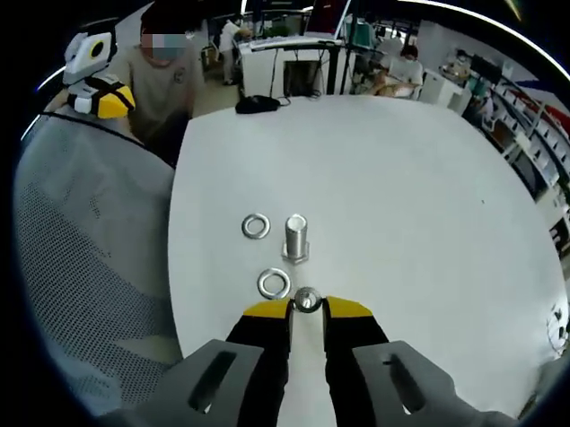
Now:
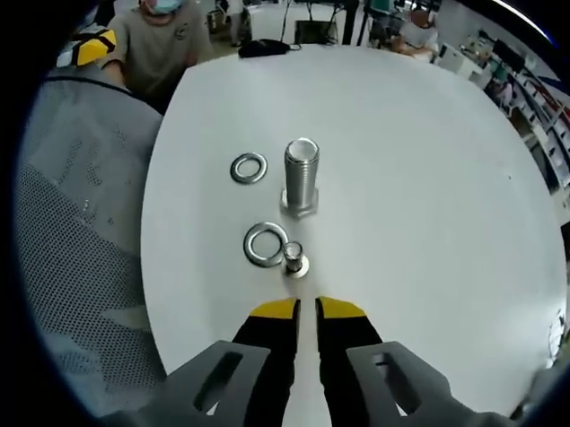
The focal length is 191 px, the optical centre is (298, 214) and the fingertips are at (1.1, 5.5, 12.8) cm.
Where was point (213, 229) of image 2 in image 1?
[231, 273]
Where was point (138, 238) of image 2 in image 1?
[162, 279]
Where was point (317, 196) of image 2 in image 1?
[308, 247]
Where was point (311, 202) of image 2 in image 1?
[304, 253]
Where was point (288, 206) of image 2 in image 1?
[288, 256]
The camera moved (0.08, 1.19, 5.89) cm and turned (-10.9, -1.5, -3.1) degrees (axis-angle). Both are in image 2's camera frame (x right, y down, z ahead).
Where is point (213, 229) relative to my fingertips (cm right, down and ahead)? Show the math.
Same point in image 1: (231, 273)
Lens distortion: small
Corrected for the turn = (231, 273) rotated by (10.9, 1.5, 3.1) degrees = (237, 231)
Shift in x = 237 - 213 = 24 px
Pixels from centre = 237 - 298 = -61 px
Depth = (focal length × move right - pixels from centre × move ahead) / shift = (191 × 0.08 - (-61) × 5.89) / 24 = (15.28 - (-359.29)) / 24 = 374.57 / 24 = 15.6 cm
Right of the camera ≈ -7.6 cm
Down from the camera ≈ 1.3 cm
Offset = (right, down, depth) - fingertips = (-7.6, 1.3, 15.6) - (1.1, 5.5, 12.8) = (-8.7, -4.2, 2.8) cm
Between the fingers? no
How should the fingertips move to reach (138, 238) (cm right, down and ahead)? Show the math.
Same point in image 1: (162, 279)
Lens distortion: too large to triangulate
Estimated depth ≈ 16.5 cm
Right of the camera ≈ -19.0 cm
Down from the camera ≈ 2.8 cm
Offset = (right, down, depth) - fingertips = (-19.0, 2.8, 16.5) - (1.1, 5.5, 12.8) = (-20.1, -2.7, 3.7) cm
Between the fingers? no
